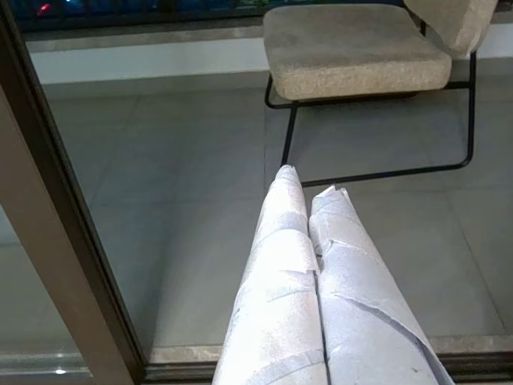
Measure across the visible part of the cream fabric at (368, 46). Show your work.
Actual span ≈ 52.1 cm
Endpoints: (266, 55), (430, 42)
Span in pixels = √((430 − 266)² + (55 − 42)²) = 165 px
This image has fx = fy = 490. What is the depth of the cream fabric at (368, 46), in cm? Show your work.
Depth = focal length × actual span ÷ span in pixels = 490 × 52.1 ÷ 165 = 154.7 cm
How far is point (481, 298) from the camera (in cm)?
130.2
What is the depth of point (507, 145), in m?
1.779
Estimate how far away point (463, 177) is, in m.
1.669
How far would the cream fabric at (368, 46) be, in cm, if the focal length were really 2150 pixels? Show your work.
Depth = focal length × actual span ÷ span in pixels = 2150 × 52.1 ÷ 165 = 678.9 cm
